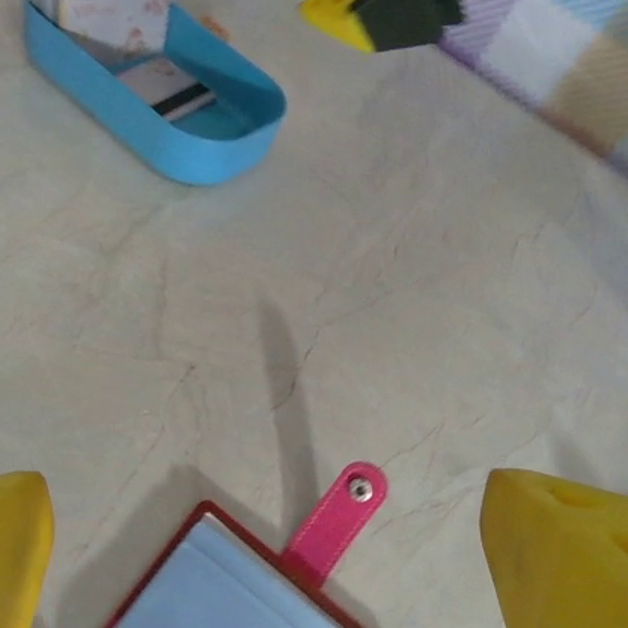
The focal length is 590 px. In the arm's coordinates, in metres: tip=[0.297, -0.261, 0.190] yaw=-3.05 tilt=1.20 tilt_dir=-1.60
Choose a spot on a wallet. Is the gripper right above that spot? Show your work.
Wallet: pixel (225, 595)
Where the gripper would land: below the picture
Error right in the picture ≈ 0.035 m
Error up in the picture ≈ 0.026 m
Picture right, in the arm's axes = (cos(yaw), sin(yaw)) = (cos(-3.05), sin(-3.05)) = (-0.996, -0.091)
Picture up, in the arm's axes = (-sin(yaw), cos(yaw)) = (0.091, -0.996)
Move = error right × picture right + error up × picture up = 0.035 × (-0.996, -0.091) + 0.026 × (0.091, -0.996) = (-0.032, -0.029) m
Target = tip + move = (0.297, -0.261) + (-0.032, -0.029) = (0.265, -0.290) m
Distance to move = √((-0.032)² + (-0.029)²) = 0.043 m
Lined up (within 0.02 m)? 0.043 ≥ 0.02, so no
